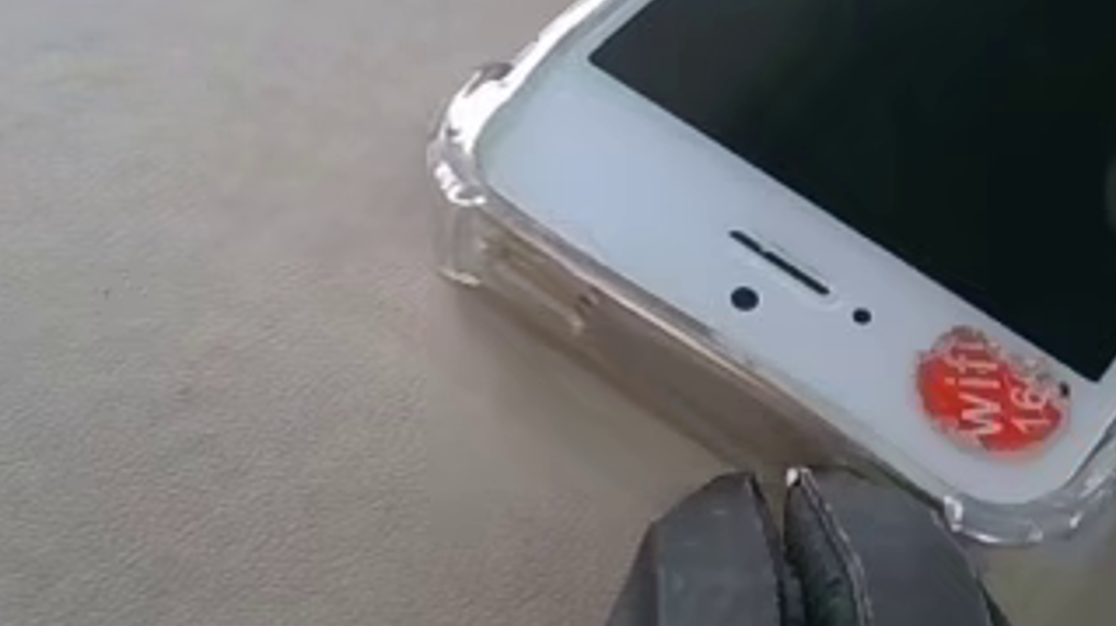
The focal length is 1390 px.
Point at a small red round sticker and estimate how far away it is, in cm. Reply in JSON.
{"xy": [995, 389], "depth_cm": 10.7}
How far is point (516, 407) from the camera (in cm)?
11.2
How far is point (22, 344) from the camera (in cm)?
11.0
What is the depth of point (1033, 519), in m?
0.103
